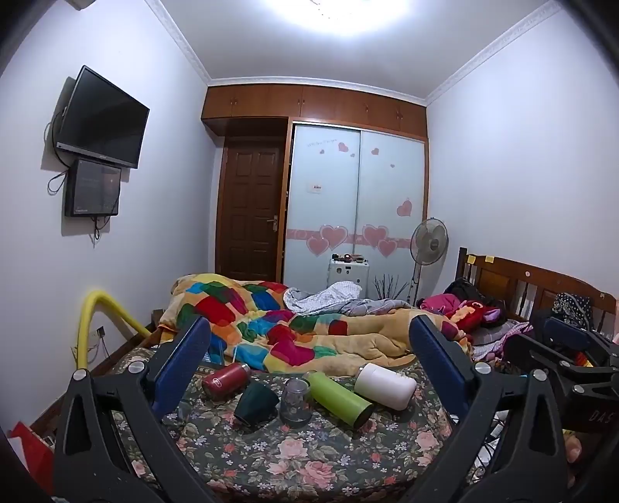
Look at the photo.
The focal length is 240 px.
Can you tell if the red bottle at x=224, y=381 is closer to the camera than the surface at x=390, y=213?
yep

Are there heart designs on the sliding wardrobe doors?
Yes, pink hearts.

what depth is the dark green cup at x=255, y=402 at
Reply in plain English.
0.396 m from the camera.

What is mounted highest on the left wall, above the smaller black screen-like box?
It is a flat-screen television.

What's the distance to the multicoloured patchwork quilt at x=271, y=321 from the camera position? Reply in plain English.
1.054 m or so.

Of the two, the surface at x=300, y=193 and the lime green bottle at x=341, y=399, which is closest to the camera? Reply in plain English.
It's the lime green bottle at x=341, y=399.

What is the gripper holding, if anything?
The gripper is not holding anything.

